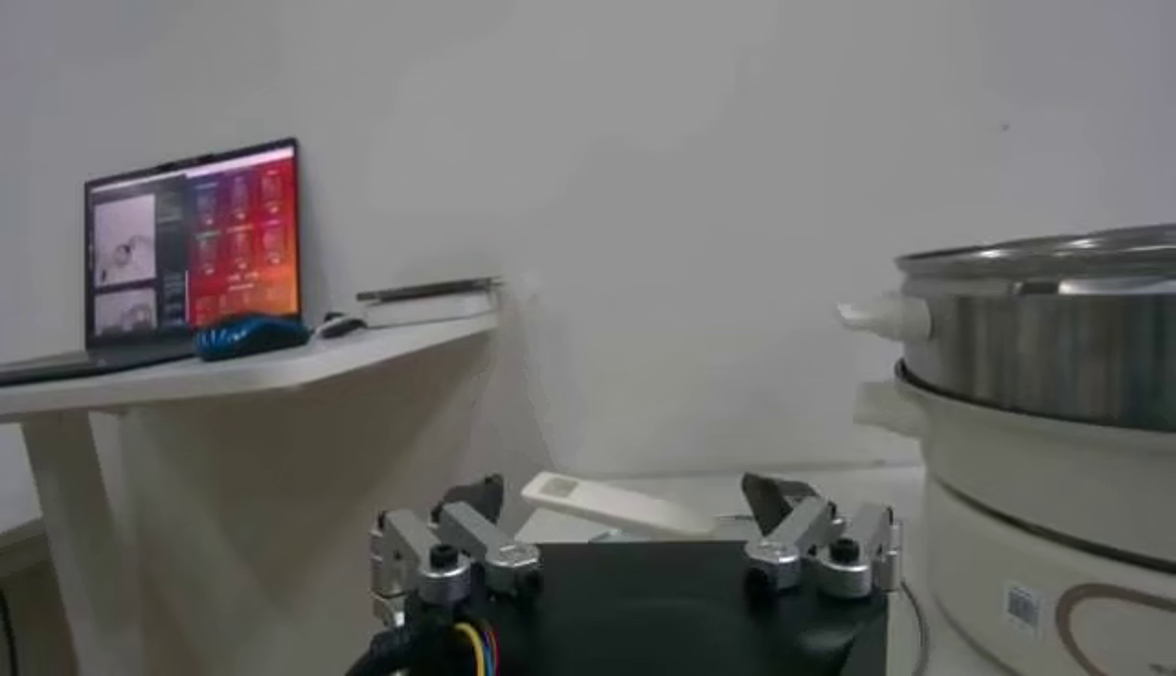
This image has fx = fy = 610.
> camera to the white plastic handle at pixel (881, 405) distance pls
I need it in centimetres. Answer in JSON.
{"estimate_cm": 37.4}
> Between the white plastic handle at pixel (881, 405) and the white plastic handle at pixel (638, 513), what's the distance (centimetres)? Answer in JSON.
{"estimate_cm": 18.2}
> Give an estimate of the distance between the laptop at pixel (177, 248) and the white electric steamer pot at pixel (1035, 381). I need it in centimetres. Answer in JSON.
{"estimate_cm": 100.5}
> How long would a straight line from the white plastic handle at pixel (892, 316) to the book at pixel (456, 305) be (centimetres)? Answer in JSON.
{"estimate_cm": 47.6}
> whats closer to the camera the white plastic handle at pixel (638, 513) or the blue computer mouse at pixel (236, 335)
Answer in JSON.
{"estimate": "white plastic handle"}
